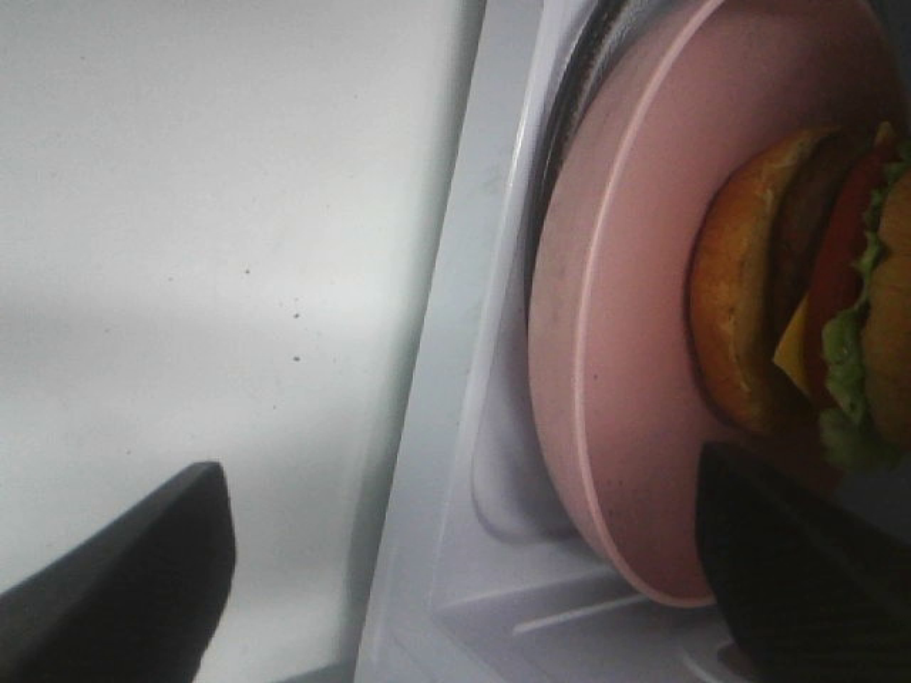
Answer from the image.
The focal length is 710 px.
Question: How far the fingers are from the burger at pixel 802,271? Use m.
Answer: Estimated at 0.145 metres.

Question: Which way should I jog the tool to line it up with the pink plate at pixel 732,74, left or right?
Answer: Right!

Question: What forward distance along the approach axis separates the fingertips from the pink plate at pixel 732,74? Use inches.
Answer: About 5.6 inches.

